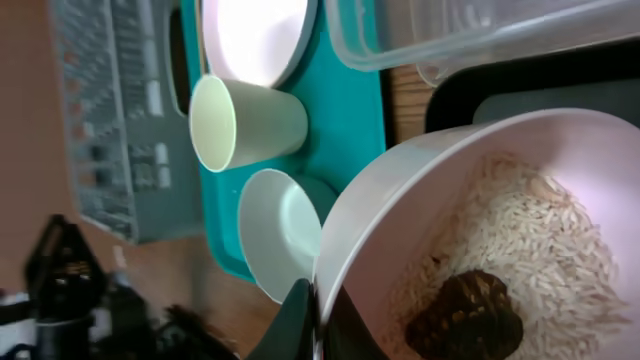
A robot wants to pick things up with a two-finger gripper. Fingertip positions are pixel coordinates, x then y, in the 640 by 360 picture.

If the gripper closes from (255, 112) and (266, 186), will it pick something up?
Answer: No

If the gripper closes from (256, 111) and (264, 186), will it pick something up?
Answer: No

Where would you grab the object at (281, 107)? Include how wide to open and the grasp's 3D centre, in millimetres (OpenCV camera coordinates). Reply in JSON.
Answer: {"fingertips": [[250, 68], [267, 171]], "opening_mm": 85, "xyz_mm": [-47, -47, 263]}

